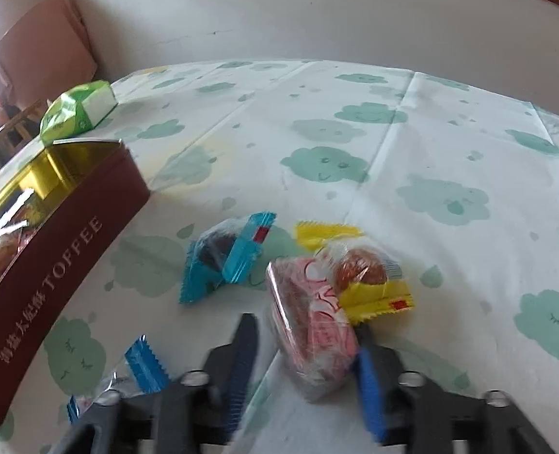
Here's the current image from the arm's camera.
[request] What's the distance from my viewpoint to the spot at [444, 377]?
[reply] 10.2 cm from the camera.
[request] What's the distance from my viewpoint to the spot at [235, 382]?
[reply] 7.8 cm from the camera.
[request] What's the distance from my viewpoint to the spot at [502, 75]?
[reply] 68.4 cm from the camera.
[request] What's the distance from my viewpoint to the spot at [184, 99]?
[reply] 38.2 cm from the camera.
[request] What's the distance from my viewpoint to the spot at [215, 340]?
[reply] 13.4 cm from the camera.
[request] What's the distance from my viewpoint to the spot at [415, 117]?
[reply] 25.6 cm from the camera.
